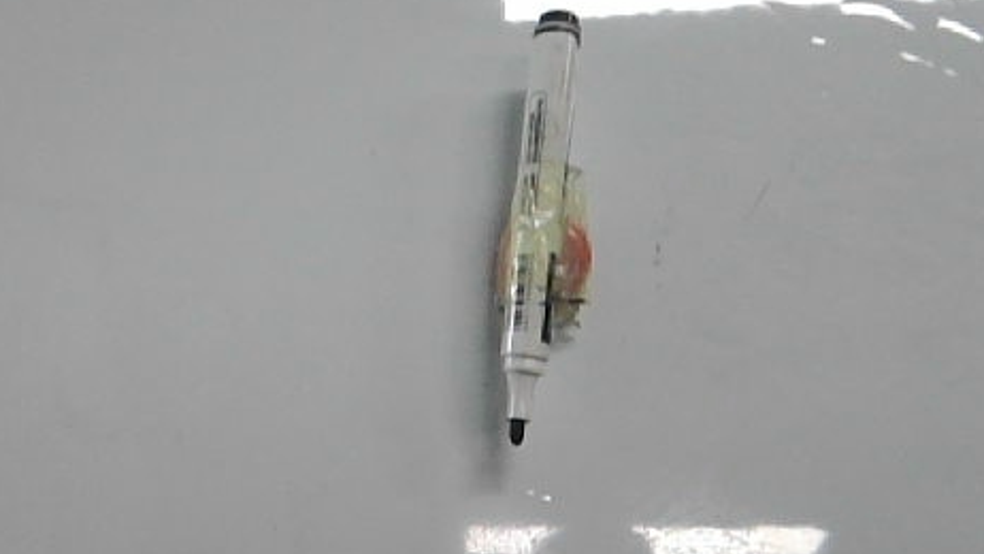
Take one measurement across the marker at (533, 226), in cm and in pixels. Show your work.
Physical size ≈ 1.7 cm
Endpoints: (510, 223), (565, 231)
Apparent size = √((565 - 510)² + (231 - 223)²) = 56 px
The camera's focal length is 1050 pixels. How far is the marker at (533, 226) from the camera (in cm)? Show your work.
Depth = focal length × physical size / apparent size = 1050 × 1.7 / 56 = 31.9 cm
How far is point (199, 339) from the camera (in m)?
0.34
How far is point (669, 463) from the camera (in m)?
0.33
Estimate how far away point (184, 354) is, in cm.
33.9
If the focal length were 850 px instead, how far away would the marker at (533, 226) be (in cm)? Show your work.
Depth = focal length × physical size / apparent size = 850 × 1.7 / 56 = 25.8 cm
